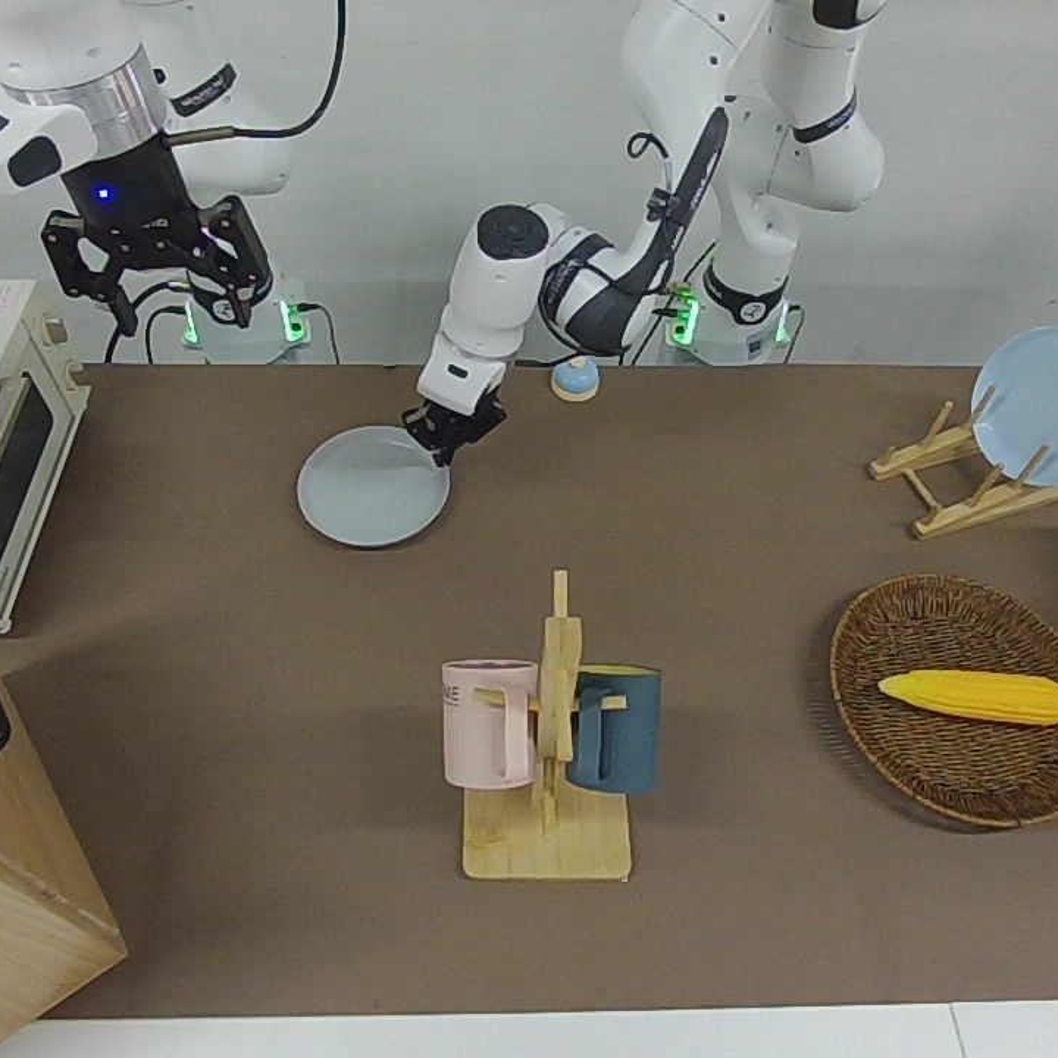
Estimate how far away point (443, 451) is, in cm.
110.1
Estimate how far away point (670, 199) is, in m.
0.87
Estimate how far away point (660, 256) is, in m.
0.89
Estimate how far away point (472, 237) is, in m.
0.85
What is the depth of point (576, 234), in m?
0.92
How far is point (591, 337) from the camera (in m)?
0.92
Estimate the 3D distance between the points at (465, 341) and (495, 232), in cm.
11.9
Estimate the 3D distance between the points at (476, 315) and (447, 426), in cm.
18.7
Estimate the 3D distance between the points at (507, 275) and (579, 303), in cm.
9.5
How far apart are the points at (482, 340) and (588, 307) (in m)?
0.11
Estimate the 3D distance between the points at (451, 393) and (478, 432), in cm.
17.4
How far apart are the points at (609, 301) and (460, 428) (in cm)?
26.2
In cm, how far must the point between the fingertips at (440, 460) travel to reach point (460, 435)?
7.1
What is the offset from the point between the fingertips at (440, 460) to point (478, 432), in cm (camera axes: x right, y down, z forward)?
4.9, -3.1, -4.2
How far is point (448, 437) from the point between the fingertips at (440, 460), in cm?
7.2
